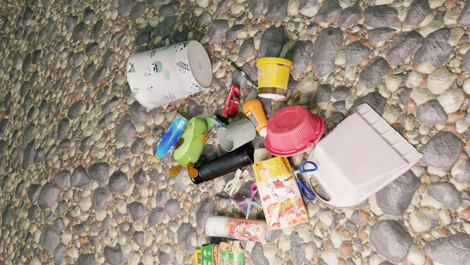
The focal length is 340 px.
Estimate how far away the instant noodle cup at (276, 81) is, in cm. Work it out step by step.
Endpoints: (274, 57), (274, 100)
True size ≈ 13.9 cm
Apparent size = 100 - 57 = 43 px
Distance from the camera = focal length × true size / apparent size = 340 × 13.9 / 43 = 109.9 cm
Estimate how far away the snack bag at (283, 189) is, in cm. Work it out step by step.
Endpoints: (271, 158), (290, 226)
True size ≈ 21.1 cm
Apparent size = √((290 - 271)² + (226 - 158)²) = 71 px
Distance from the camera = focal length × true size / apparent size = 340 × 21.1 / 71 = 101.0 cm
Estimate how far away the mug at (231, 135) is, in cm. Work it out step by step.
Endpoints: (213, 143), (252, 122)
True size ≈ 14.6 cm
Apparent size = √((252 - 213)² + (143 - 122)²) = 44 px
Distance from the camera = focal length × true size / apparent size = 340 × 14.6 / 44 = 112.8 cm
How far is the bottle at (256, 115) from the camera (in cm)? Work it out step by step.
Endpoints: (244, 102), (266, 134)
True size ≈ 12.9 cm
Apparent size = √((266 - 244)² + (134 - 102)²) = 39 px
Distance from the camera = focal length × true size / apparent size = 340 × 12.9 / 39 = 112.5 cm
